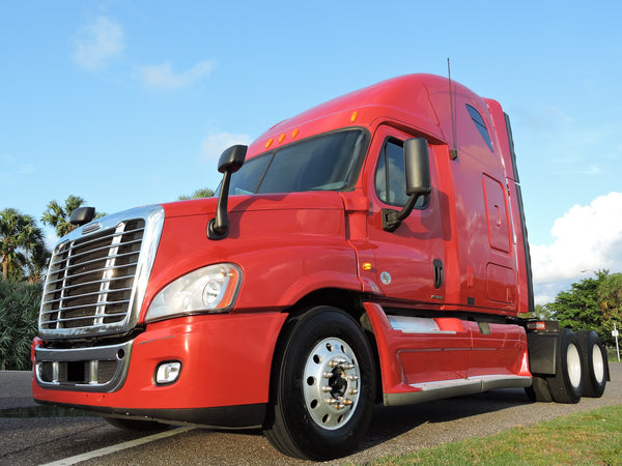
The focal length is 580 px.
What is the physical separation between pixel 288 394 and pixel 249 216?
1.20 meters

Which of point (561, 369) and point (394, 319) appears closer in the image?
point (394, 319)

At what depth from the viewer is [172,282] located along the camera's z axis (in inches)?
139

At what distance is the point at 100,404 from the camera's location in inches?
139

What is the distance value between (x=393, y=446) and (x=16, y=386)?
21.8 feet

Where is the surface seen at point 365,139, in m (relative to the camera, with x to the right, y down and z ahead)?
(0.46, -0.79, 4.87)

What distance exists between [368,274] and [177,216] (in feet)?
5.02

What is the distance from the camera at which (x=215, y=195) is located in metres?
6.10

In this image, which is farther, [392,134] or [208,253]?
[392,134]

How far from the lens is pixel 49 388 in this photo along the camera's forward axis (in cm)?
401

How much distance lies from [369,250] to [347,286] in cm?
48

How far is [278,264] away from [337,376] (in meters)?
0.91

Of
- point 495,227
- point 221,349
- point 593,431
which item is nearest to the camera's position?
point 221,349

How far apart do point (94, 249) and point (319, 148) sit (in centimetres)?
208

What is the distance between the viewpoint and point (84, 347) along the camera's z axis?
3.83 m

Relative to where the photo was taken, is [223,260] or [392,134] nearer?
[223,260]

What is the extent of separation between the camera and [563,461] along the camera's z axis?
3.56 meters

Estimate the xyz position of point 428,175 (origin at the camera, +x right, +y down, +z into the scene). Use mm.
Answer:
(931, -455, 4551)

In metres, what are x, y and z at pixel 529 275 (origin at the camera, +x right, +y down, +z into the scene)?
(2.76, 0.55, 7.29)

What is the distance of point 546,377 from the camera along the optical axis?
7.32 metres

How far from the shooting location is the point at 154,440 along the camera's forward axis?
450 cm

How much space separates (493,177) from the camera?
6.83 metres

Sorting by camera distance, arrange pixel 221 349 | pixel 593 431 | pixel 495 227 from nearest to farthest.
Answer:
pixel 221 349 → pixel 593 431 → pixel 495 227
